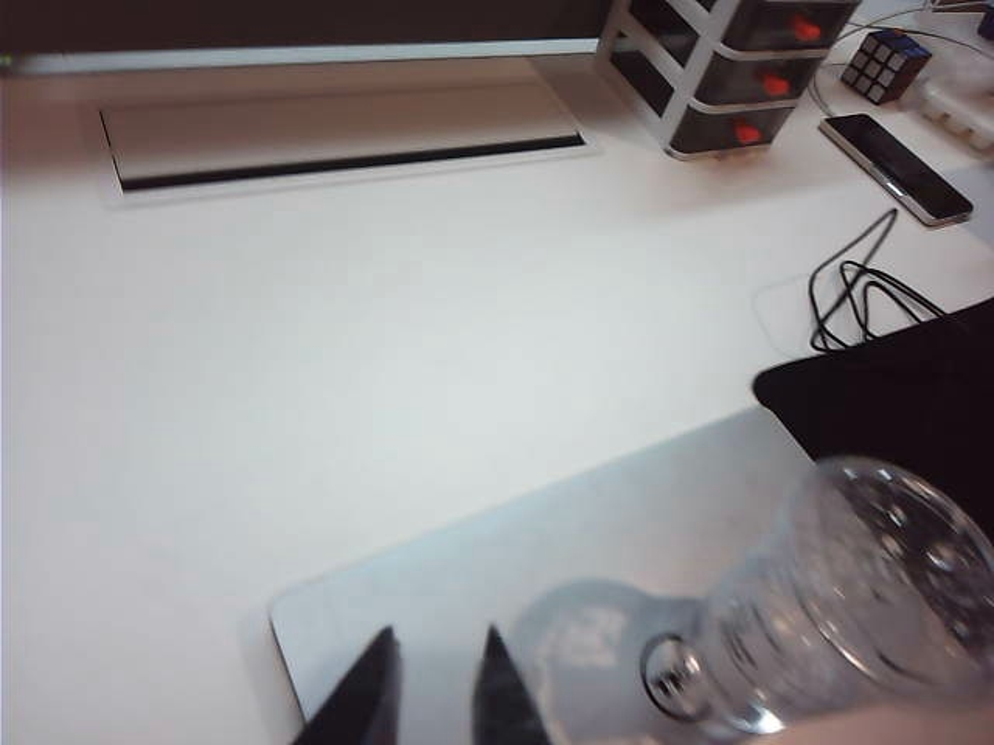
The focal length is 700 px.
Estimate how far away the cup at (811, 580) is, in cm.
25.6
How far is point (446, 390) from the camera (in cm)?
42.7
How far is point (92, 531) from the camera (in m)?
0.328
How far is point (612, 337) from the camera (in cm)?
49.0
